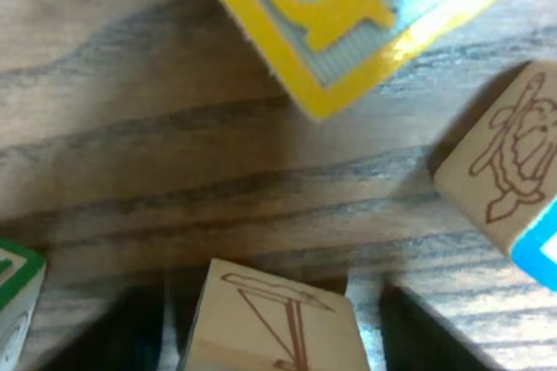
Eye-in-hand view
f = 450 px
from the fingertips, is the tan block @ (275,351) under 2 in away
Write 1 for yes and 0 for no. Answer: 1
